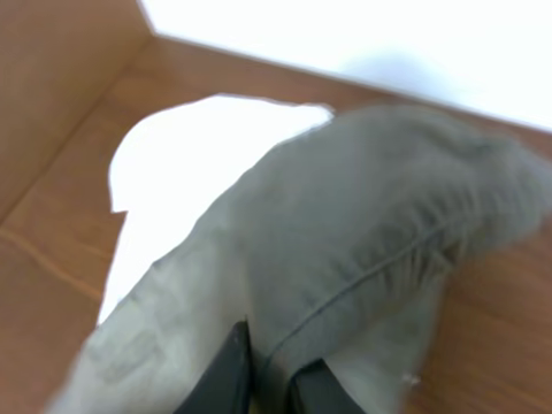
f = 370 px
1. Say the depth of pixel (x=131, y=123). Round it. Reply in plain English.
About 46 centimetres from the camera.
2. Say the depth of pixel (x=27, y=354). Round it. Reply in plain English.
About 35 centimetres from the camera.
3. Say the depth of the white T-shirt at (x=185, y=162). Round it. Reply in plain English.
About 40 centimetres from the camera.
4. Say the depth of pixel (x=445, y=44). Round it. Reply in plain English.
About 36 centimetres from the camera.
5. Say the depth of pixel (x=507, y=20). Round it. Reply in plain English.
About 32 centimetres from the camera.
